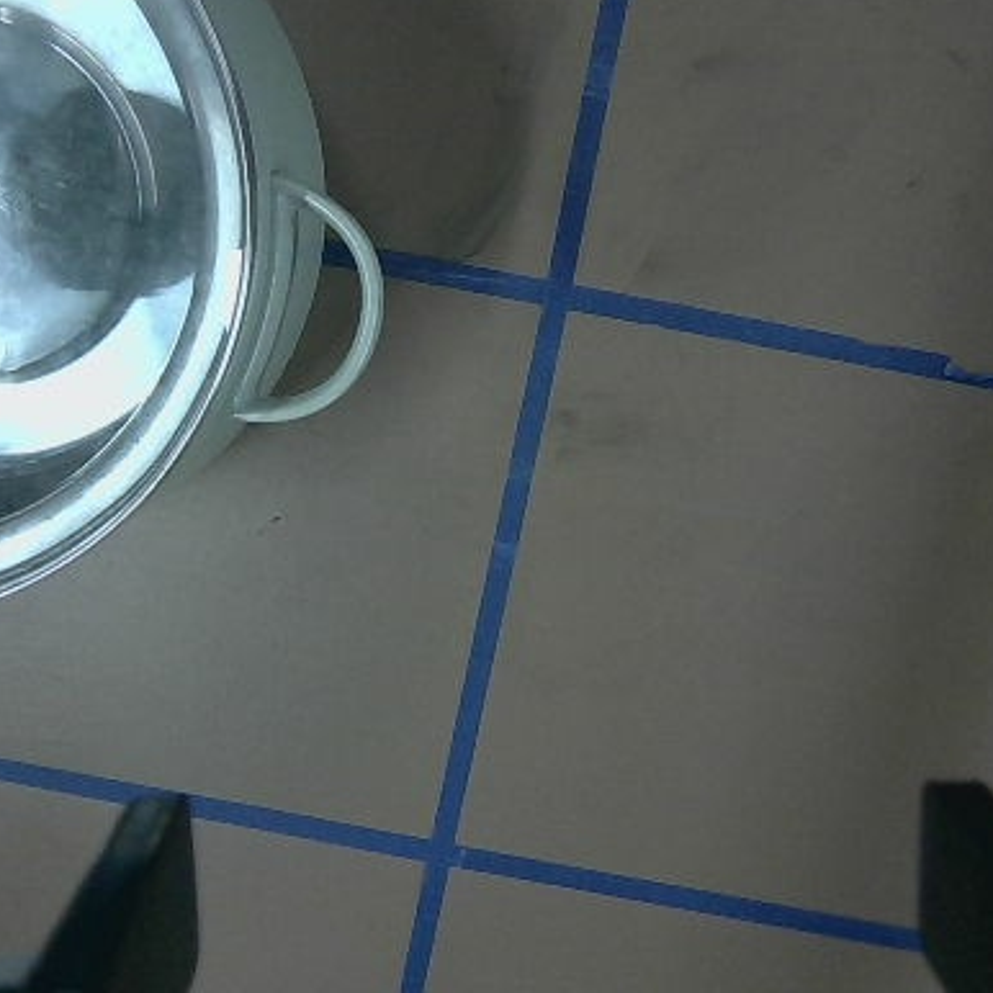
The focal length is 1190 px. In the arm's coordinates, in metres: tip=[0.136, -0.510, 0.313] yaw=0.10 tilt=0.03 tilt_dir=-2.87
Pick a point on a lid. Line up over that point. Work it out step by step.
Lid: at (16, 276)
Where the gripper would land: (516, 446)
Error right in the image ≈ -0.156 m
Error up in the image ≈ 0.072 m
Image right, in the arm's axes = (cos(yaw), sin(yaw)) = (cos(0.10), sin(0.10)) = (0.995, 0.100)
Image up, in the arm's axes = (-sin(yaw), cos(yaw)) = (-0.100, 0.995)
Move = error right × image right + error up × image up = -0.156 × (0.995, 0.100) + 0.072 × (-0.100, 0.995) = (-0.162, 0.056) m
New position = tip + move = (0.136, -0.510) + (-0.162, 0.056) = (-0.026, -0.454) m
Distance to move = √((-0.162)² + 0.056²) = 0.171 m
Already lined up (within 0.02 m)? 0.171 ≥ 0.02, so no
